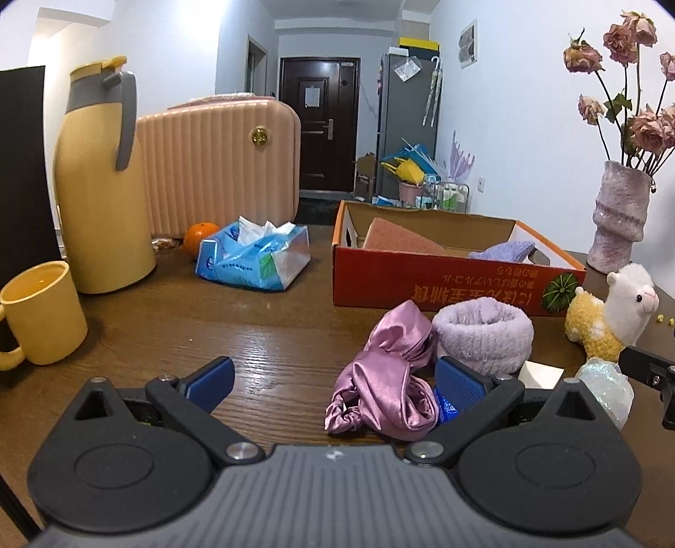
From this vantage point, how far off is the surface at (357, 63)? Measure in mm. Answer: Close to 3780mm.
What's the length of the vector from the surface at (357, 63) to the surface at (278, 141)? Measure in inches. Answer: Somewhere around 176.7in.
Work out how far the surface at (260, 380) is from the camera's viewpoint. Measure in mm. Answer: It's roughly 243mm from the lens.
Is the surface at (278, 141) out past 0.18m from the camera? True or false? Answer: True
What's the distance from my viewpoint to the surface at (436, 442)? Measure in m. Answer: Looks like 0.063m.
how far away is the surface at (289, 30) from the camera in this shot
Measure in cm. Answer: I'd estimate 345.7cm.
